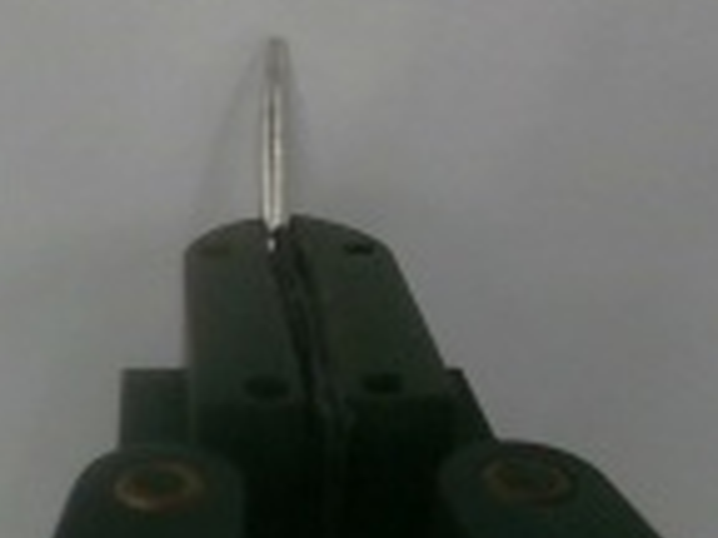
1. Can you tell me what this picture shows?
A dark robotic gripper with its two fingers closed around a thin metal pin, against a plain, pale background.
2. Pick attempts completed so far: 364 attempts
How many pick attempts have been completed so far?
364 attempts
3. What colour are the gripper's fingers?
Very dark, nearly black
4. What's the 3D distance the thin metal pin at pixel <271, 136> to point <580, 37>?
approximately 1.5 inches
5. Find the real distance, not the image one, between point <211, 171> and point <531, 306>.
approximately 1.5 inches
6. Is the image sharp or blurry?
Blurry and low in detail
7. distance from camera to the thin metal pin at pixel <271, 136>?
approximately 4.8 inches
